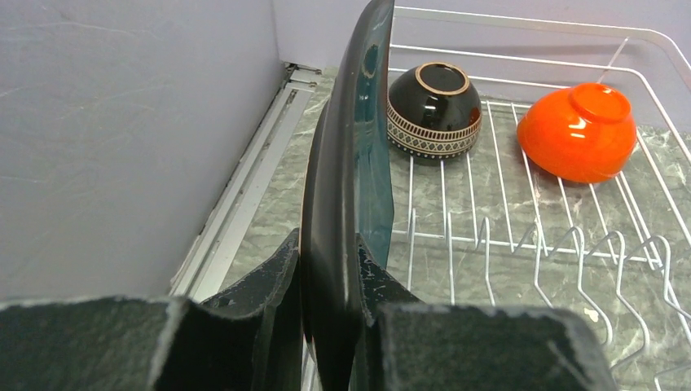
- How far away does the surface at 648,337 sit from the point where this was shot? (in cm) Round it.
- roughly 29 centimetres
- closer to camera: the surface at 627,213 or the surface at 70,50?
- the surface at 70,50
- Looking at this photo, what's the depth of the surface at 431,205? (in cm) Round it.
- roughly 36 centimetres
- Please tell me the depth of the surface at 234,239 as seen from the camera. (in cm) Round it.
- roughly 35 centimetres
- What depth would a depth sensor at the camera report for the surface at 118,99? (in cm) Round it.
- roughly 24 centimetres
